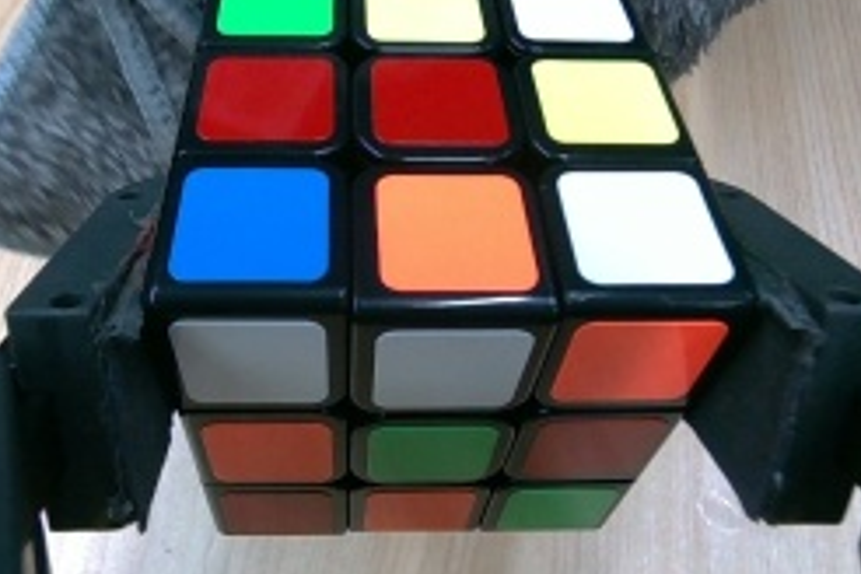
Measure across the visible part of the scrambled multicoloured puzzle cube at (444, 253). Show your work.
True span ≈ 5.9 cm
Edges: (155, 253), (729, 253)
Span in the image = 729 - 155 = 574 px
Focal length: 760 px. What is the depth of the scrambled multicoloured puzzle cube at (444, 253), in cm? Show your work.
Depth = focal length * true span / span in the image = 760 * 5.9 / 574 = 7.8 cm
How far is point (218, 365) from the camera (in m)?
0.08
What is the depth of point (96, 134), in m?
0.13
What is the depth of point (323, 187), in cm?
8.1
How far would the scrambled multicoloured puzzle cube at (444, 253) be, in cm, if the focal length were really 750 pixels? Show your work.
Depth = focal length * true span / span in the image = 750 * 5.9 / 574 = 7.7 cm
